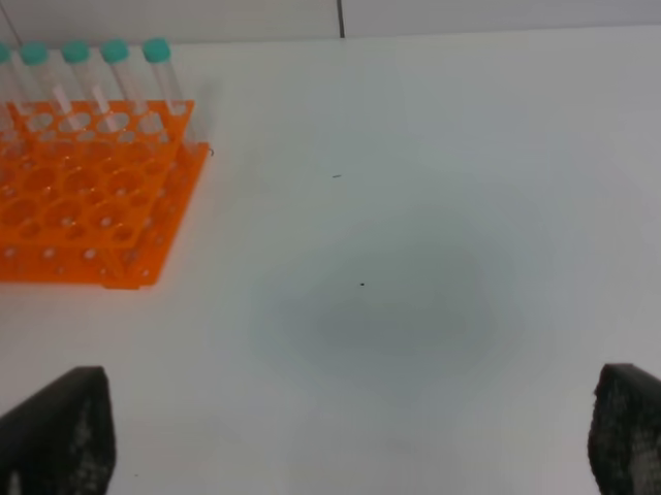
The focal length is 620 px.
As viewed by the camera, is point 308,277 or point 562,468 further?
point 308,277

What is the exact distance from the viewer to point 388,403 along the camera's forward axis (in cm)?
40.2

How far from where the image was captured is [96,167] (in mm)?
509

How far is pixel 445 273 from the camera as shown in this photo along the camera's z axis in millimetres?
468

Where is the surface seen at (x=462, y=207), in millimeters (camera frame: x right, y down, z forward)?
(110, -36, 512)

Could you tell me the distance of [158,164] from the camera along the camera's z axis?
509 millimetres

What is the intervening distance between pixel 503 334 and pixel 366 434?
11.9 cm

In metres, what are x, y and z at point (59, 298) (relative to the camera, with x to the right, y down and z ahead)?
(-0.210, 0.037, 0.490)

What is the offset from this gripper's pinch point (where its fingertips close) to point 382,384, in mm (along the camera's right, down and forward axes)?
(31, 57, 293)

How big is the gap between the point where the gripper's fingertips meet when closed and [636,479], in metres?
0.050

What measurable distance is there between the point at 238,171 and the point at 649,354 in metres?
0.361

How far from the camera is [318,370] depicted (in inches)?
16.68

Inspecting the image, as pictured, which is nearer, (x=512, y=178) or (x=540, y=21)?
(x=512, y=178)

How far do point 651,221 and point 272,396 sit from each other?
0.317 metres

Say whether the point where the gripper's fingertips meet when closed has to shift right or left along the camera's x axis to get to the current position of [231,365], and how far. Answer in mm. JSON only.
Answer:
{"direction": "left", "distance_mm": 72}

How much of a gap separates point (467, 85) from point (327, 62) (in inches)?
6.04

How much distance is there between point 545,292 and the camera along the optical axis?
44.8 cm

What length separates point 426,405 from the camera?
39.9 centimetres

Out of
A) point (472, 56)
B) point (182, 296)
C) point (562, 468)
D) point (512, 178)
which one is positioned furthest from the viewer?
point (472, 56)

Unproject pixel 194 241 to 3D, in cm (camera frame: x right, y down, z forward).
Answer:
(-11.1, -0.8, 51.6)

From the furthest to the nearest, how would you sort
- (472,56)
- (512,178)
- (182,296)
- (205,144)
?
(472,56) > (205,144) > (512,178) > (182,296)

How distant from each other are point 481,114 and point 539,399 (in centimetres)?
29.7

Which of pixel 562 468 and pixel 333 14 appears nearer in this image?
pixel 562 468

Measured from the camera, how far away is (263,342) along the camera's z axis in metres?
0.443

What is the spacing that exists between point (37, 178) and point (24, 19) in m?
0.331

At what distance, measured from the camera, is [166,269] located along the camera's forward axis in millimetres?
498

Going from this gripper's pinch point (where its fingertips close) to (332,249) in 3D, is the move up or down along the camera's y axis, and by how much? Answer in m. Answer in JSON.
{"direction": "up", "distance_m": 0.033}
